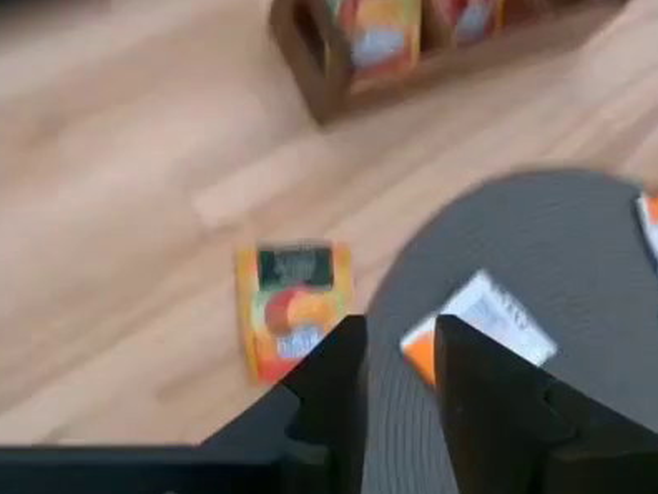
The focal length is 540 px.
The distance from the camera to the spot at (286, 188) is 12.5 inches.
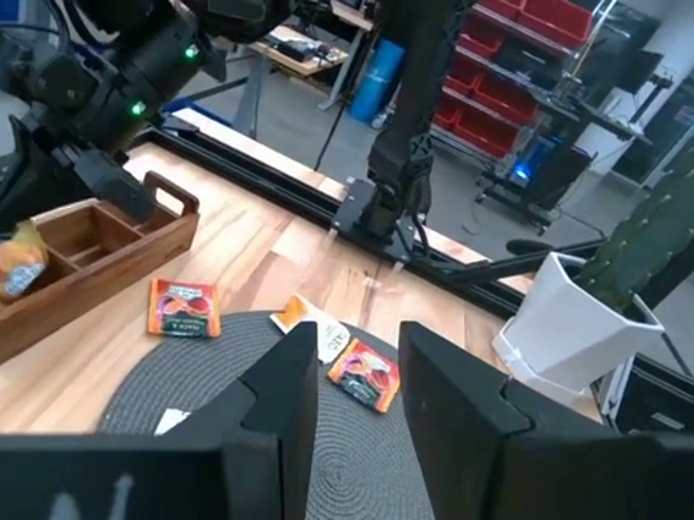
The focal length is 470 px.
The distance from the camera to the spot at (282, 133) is 131.8 inches.
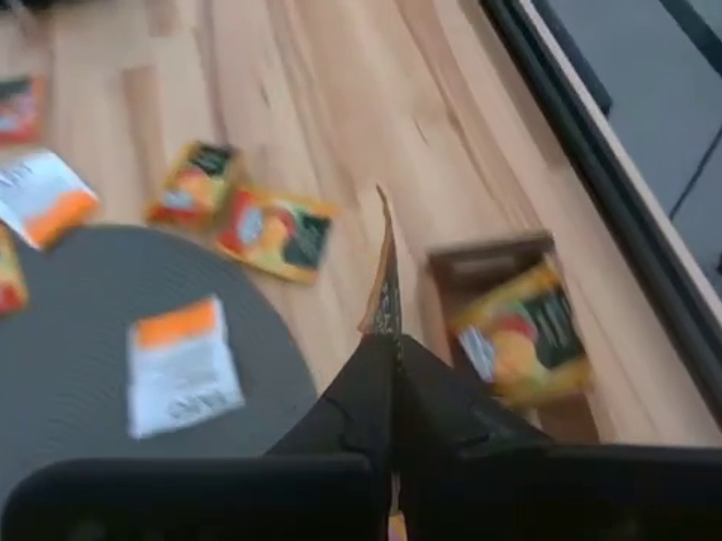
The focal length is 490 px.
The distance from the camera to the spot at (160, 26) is 17.7 inches.
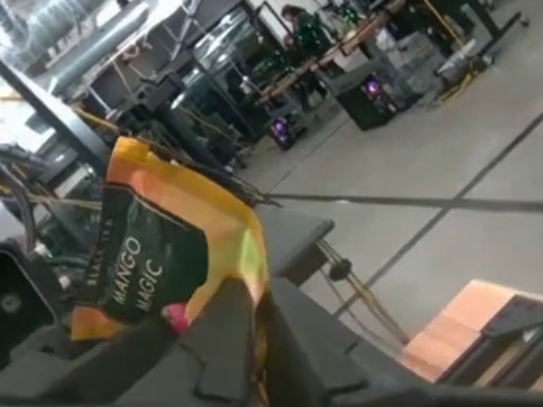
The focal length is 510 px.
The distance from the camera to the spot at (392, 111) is 189.5 inches.
